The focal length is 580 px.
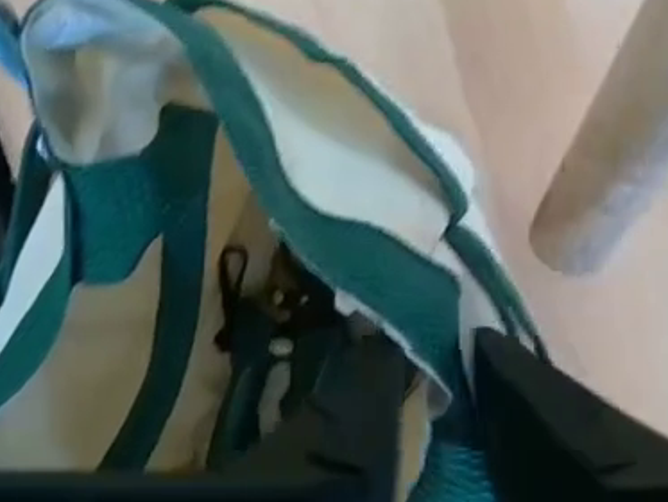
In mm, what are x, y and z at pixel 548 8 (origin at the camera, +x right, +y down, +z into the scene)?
(84, -95, 219)

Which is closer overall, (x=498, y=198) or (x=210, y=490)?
(x=210, y=490)

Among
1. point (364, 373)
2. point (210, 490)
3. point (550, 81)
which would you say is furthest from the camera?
point (550, 81)

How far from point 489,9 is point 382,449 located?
200 mm

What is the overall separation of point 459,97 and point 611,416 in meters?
0.180

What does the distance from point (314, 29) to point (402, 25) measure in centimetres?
3.5

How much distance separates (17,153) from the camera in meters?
0.255

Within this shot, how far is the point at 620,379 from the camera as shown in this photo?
9.21 inches

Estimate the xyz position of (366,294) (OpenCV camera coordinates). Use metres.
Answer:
(0.006, 0.007, 0.098)

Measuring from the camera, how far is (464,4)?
0.730ft

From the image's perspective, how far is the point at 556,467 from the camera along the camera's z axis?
67 mm

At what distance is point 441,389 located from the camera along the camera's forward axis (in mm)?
94

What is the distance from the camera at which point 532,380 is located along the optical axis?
0.078 m

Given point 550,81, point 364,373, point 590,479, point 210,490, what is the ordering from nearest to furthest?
1. point 210,490
2. point 590,479
3. point 364,373
4. point 550,81

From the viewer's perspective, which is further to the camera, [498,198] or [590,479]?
[498,198]

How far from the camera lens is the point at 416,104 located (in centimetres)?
23.0

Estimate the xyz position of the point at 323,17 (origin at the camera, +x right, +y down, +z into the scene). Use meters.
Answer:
(-0.004, -0.092, 0.230)

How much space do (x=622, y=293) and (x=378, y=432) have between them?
19.8 cm

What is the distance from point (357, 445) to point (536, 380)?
0.030 metres

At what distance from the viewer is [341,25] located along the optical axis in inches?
9.04

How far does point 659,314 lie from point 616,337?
0.066 feet

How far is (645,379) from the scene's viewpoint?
23.3 centimetres
